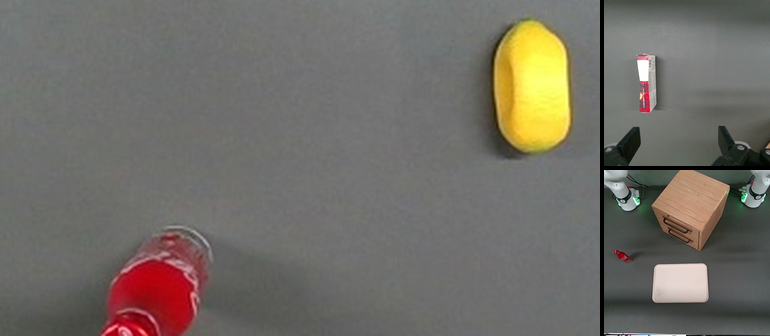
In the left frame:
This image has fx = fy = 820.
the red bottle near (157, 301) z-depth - 45 cm
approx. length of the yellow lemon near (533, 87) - 9 cm
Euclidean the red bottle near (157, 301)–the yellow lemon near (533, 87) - 27 cm
